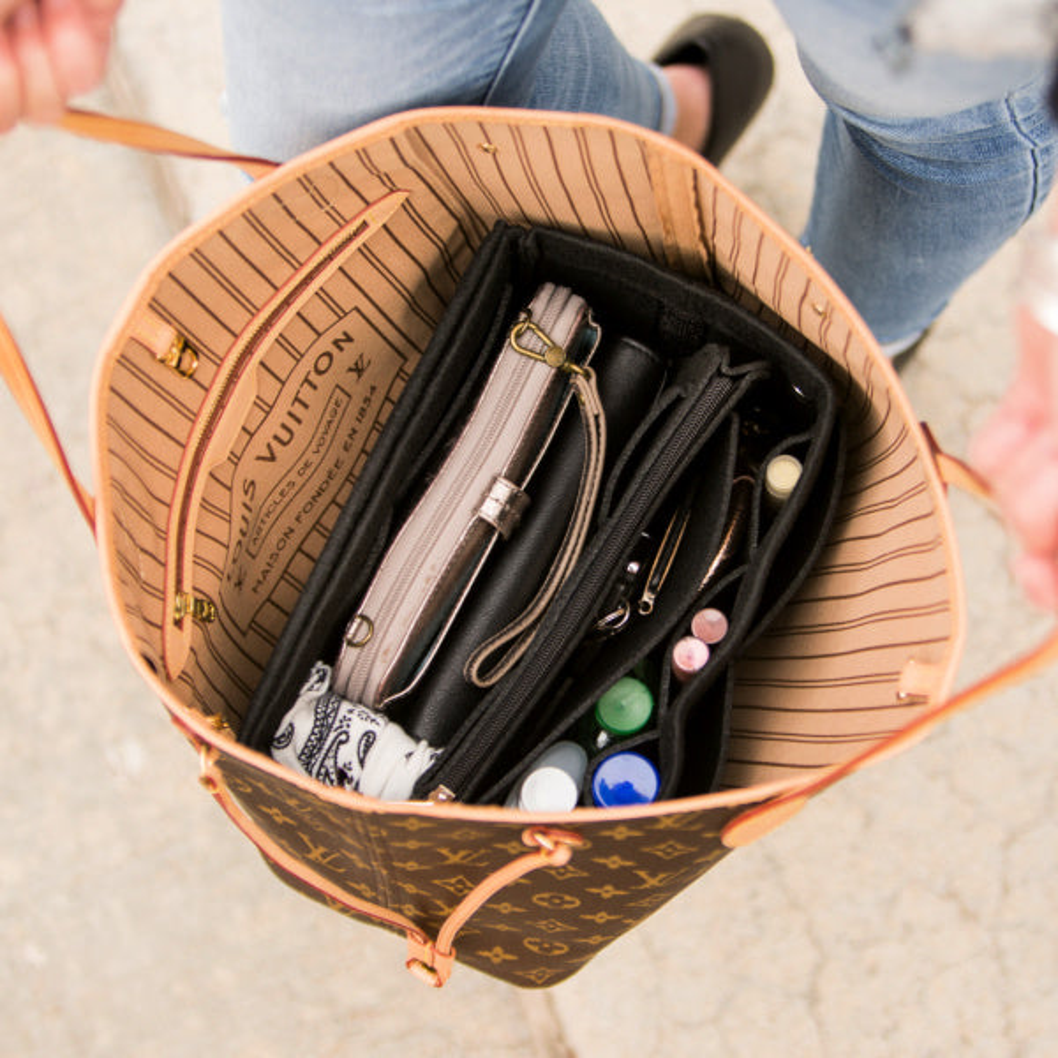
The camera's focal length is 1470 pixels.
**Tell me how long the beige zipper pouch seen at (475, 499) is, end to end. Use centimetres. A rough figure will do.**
20

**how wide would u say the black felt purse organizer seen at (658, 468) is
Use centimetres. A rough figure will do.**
25

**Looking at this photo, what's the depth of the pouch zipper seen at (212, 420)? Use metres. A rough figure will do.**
0.62

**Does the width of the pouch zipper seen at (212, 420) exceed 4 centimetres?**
No

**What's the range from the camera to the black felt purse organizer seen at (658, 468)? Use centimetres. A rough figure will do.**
61

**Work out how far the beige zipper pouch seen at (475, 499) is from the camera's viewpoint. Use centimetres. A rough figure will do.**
63

